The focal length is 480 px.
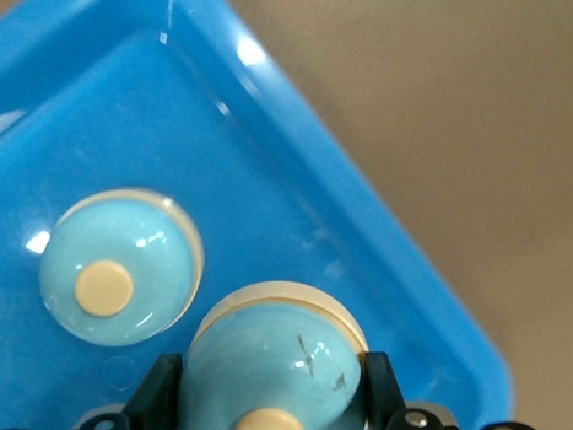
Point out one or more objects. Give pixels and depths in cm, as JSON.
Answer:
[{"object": "tray", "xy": [400, 259], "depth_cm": 19.5}, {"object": "light blue bell", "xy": [271, 393], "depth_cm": 12.8}]

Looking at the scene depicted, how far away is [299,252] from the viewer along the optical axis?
0.220 meters

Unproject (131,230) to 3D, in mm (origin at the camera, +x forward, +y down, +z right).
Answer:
(181, 6, -58)

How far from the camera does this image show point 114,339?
0.610 feet

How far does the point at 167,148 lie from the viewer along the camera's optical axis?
208 millimetres

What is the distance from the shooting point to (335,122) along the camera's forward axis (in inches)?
8.50

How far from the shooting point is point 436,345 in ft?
0.704

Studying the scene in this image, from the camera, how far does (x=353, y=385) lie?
0.135m

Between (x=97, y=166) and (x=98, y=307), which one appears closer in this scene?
(x=98, y=307)

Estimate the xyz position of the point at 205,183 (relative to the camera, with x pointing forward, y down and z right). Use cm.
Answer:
(21.2, -1.4, -3.6)

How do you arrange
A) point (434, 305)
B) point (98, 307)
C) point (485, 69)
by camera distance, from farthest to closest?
point (485, 69) > point (434, 305) > point (98, 307)

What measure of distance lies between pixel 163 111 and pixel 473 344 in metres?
0.168

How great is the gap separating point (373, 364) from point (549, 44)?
0.179m

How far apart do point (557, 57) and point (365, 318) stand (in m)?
0.157

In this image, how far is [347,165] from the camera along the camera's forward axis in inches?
7.38

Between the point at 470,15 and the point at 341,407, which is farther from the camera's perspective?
the point at 470,15

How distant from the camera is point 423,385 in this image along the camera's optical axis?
0.234 metres

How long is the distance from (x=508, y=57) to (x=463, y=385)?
156 mm
